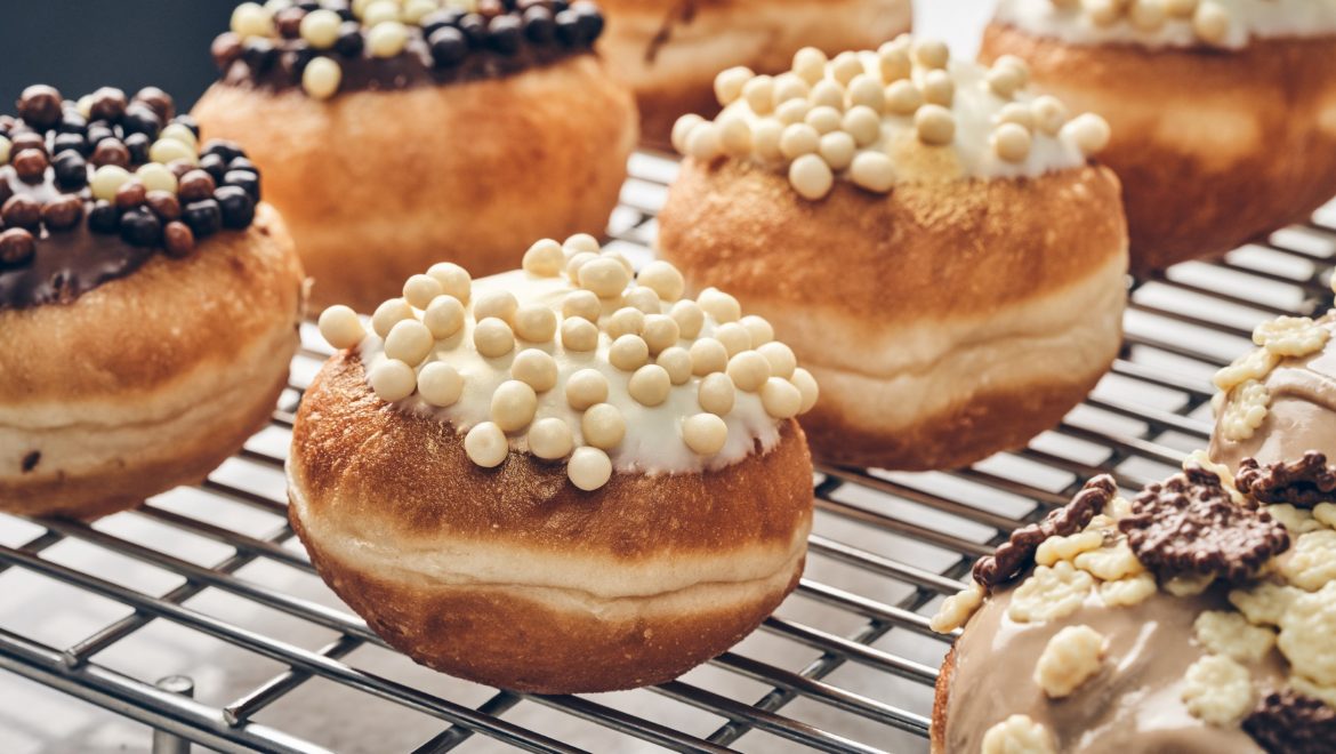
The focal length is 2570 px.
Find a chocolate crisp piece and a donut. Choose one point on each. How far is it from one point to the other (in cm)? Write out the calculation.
Chocolate crisp piece: pixel (1200, 528), depth ~ 37.9 cm
Donut: pixel (556, 472), depth ~ 42.4 cm
Difference in the image plane ~ 9.7 cm
Depth difference = 42.4 - 37.9 = 4.5 cm
Total distance = sqrt(difference in the image plane**2 + depth difference**2) = sqrt(9.7**2 + 4.5**2) = 10.7 cm
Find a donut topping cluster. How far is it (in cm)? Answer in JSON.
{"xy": [580, 363], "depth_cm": 43.7}
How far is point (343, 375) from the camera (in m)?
0.45
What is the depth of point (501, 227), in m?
0.57
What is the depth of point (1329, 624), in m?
0.37
